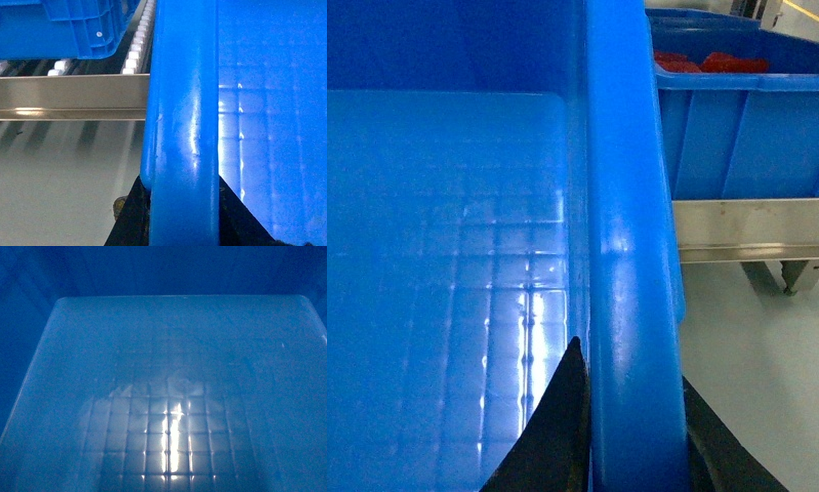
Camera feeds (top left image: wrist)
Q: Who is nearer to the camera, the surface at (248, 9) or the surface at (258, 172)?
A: the surface at (258, 172)
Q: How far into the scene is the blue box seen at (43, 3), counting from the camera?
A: 0.511 metres
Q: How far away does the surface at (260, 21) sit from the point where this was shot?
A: 0.268 metres
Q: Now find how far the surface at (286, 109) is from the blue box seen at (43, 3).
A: 0.462 metres
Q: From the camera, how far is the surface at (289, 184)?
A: 0.216 metres
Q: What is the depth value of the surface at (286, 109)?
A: 0.236 metres
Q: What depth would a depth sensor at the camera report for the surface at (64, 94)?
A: 0.524 metres
